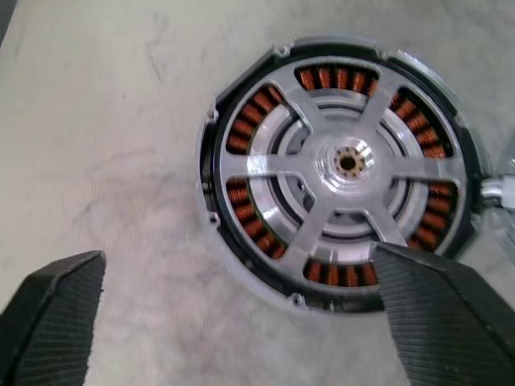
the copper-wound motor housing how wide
Approximately 89 mm

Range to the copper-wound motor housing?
Approximately 129 mm

